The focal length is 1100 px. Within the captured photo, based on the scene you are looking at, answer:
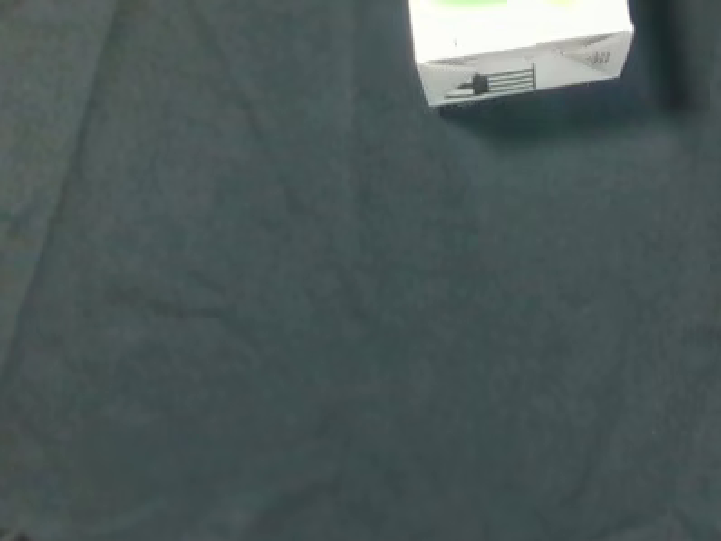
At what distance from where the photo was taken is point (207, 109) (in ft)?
1.253

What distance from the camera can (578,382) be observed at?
347mm

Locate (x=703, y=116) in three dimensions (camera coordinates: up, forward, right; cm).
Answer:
(5.1, 36.0, 11.3)

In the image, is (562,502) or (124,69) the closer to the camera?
(562,502)

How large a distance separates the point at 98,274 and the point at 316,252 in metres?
0.073

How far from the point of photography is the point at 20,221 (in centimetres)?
38.4

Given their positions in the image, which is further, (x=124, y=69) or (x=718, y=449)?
(x=124, y=69)

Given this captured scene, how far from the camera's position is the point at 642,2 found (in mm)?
371

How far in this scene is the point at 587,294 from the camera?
354mm

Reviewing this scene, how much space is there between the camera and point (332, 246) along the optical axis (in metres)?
0.368

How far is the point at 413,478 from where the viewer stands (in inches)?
13.77

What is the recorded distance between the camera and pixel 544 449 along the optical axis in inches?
13.52

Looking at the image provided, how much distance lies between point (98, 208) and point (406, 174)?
0.343ft

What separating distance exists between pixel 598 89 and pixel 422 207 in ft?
0.232

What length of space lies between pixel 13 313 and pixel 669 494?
0.222 metres

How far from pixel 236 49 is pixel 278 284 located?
8.4 cm

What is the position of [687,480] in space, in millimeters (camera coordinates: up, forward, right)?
(-65, 335, 101)

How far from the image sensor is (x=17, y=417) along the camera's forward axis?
1.223 feet

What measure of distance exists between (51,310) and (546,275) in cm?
16.5

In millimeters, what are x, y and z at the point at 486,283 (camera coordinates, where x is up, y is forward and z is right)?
(-4, 359, 41)
